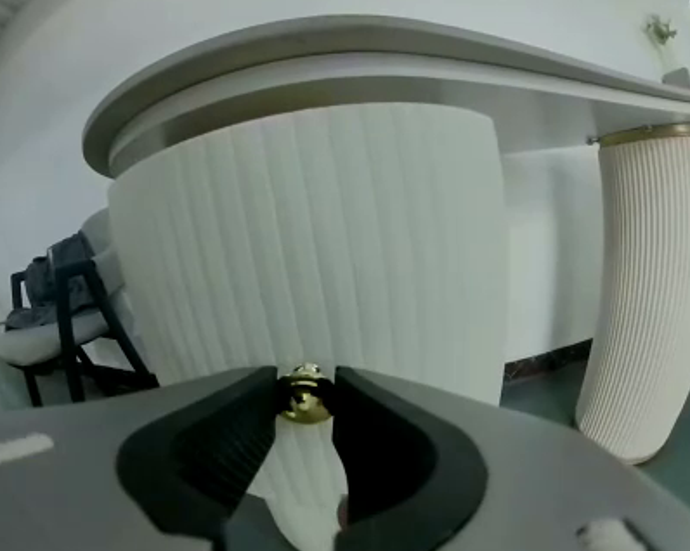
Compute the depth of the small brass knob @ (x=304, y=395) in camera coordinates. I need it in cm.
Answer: The small brass knob @ (x=304, y=395) has a depth from the camera of 10.4 cm.
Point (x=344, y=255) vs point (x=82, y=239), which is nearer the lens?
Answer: Looking at point (x=344, y=255) and point (x=82, y=239), the camera sits closer to point (x=344, y=255).
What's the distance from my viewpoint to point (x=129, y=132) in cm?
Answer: Seen from the camera, point (x=129, y=132) lies at a depth of 11.8 cm.
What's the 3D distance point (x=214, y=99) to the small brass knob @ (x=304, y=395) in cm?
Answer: distance from point (x=214, y=99) to the small brass knob @ (x=304, y=395) is roughly 15.5 cm
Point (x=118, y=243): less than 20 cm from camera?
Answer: yep
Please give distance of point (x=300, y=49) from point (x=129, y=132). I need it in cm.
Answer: The distance of point (x=300, y=49) from point (x=129, y=132) is about 12.3 cm.
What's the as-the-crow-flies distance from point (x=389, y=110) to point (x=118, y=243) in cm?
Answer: A straight line from point (x=389, y=110) to point (x=118, y=243) would be 15.7 cm long.
